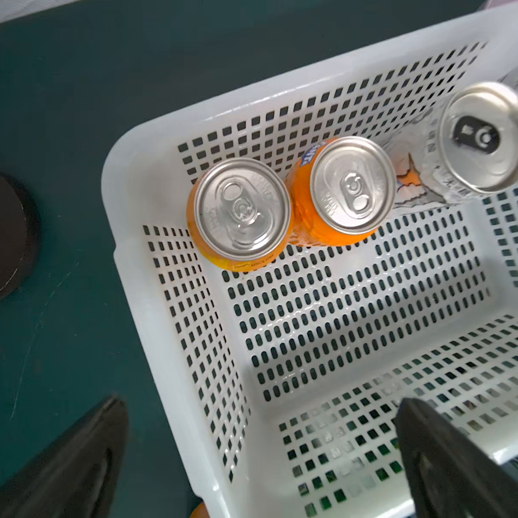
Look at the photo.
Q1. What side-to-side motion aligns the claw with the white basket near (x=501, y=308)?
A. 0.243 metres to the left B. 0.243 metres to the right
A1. B.

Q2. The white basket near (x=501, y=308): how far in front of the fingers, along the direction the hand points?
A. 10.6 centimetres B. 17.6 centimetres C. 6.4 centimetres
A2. B.

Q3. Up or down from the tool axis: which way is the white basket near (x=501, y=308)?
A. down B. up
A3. A.

